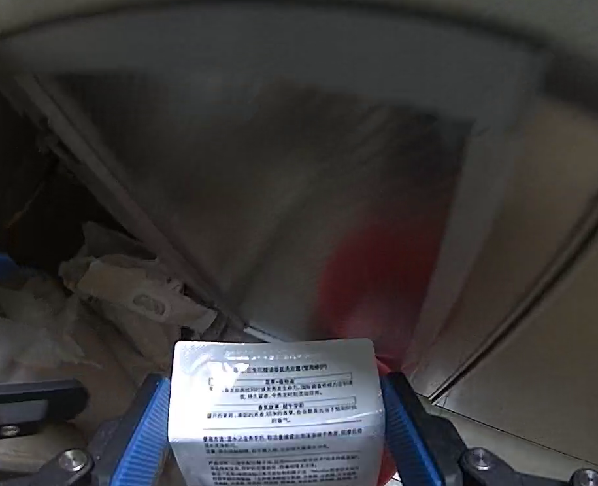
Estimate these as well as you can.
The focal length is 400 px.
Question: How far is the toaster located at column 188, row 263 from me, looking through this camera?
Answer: No toaster in view, so I can't say.

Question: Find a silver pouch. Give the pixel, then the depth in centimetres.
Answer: column 278, row 447, 9.6 cm

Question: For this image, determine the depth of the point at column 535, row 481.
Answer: Around 6.5 cm.

